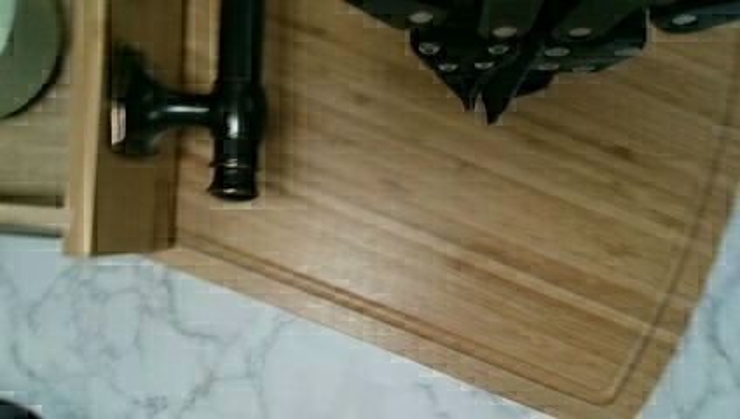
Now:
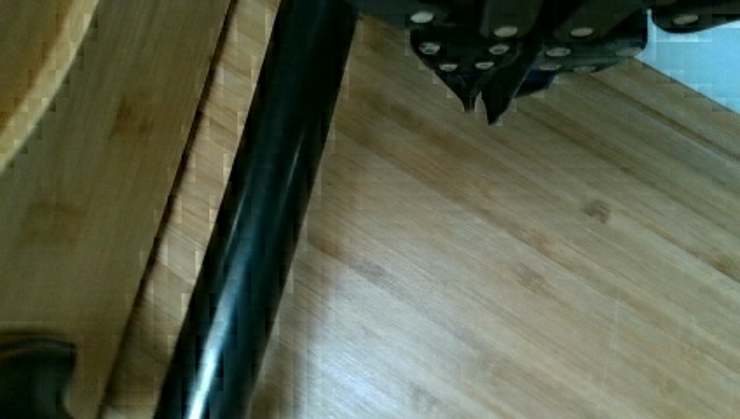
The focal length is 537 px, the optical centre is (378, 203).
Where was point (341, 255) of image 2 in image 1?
[300, 25]
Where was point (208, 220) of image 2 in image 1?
[213, 17]
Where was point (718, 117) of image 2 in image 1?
out of view
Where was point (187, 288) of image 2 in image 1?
[210, 61]
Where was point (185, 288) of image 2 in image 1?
[209, 61]
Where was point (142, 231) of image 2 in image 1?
[177, 21]
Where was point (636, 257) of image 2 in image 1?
out of view
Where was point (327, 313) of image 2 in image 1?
[299, 61]
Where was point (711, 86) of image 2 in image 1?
out of view
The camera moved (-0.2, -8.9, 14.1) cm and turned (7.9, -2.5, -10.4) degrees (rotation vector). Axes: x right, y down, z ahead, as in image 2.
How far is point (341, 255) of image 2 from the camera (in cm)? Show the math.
Match in image 1: (300, 25)
Lens distortion: small
Corrected for the turn = (300, 25) rotated by (-7.9, 2.5, 10.4) degrees = (352, 96)
Disparity in y = 96 - 255 = -159 px
Pixels from centre = 96 - 203 = -107 px
Depth = (focal length * move down - pixels from centre * move ahead) / disparity = (537 * (-8.9) - (-107) * 14.1) / (-159) = (-4779.3 - (-1508.7)) / (-159) = -3270.6 / (-159) = 20.6 cm
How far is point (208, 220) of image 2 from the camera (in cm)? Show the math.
Match in image 1: (213, 17)
Lens distortion: small
Corrected for the turn = (213, 17) rotated by (-7.9, 2.5, 10.4) degrees = (272, 75)
Disparity in y = 75 - 220 = -145 px
Pixels from centre = 75 - 203 = -128 px
Depth = (focal length * move down - pixels from centre * move ahead) / disparity = (537 * (-8.9) - (-128) * 14.1) / (-145) = (-4779.3 - (-1804.8)) / (-145) = -2974.5 / (-145) = 20.5 cm
